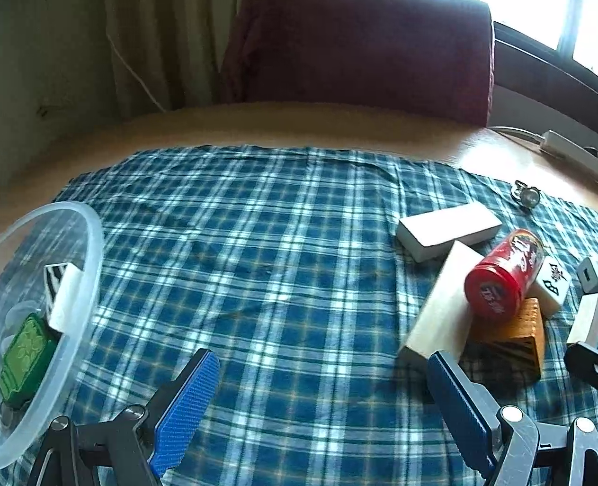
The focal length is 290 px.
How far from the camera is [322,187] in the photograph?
9.50 inches

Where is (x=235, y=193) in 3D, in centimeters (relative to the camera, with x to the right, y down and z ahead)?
(-5.4, -4.2, 23.9)

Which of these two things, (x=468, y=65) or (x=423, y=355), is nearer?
(x=423, y=355)

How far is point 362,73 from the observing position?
0.42 metres

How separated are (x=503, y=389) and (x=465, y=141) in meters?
0.34

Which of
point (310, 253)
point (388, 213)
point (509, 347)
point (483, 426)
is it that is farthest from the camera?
point (388, 213)

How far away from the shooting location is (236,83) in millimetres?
494

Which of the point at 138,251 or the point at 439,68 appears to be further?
the point at 439,68

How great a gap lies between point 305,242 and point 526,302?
147 millimetres

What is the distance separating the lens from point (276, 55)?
44.1 cm

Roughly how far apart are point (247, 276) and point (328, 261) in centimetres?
5.2

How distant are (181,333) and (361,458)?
115 mm

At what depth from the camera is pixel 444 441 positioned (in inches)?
4.00

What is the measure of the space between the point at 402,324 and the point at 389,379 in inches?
1.30

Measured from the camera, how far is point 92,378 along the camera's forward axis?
126mm

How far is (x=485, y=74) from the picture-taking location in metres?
0.34

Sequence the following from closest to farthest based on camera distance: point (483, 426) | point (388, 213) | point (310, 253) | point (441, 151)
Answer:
point (483, 426), point (310, 253), point (388, 213), point (441, 151)

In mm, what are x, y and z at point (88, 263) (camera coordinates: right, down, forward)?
(-126, 8, 140)

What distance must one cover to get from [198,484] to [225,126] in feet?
1.22

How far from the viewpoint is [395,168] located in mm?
258

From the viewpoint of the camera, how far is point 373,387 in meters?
0.12

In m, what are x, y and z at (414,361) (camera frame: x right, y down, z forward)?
(0.057, 0.058, 0.127)

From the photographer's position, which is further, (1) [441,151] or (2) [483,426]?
(1) [441,151]
